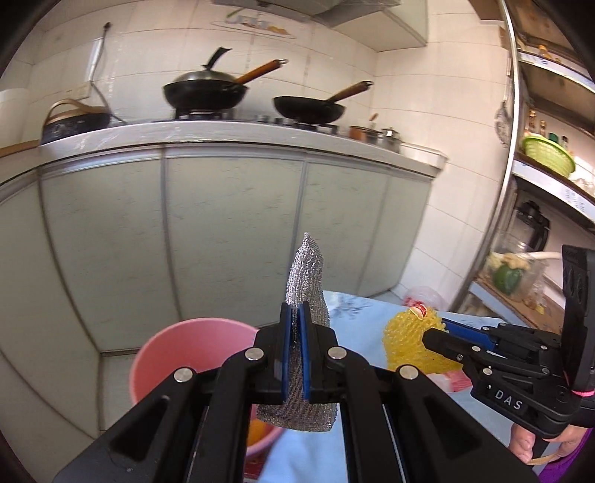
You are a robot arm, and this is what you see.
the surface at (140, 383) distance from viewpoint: 21.3cm
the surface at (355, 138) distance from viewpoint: 114.6cm
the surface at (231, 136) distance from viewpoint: 48.8cm
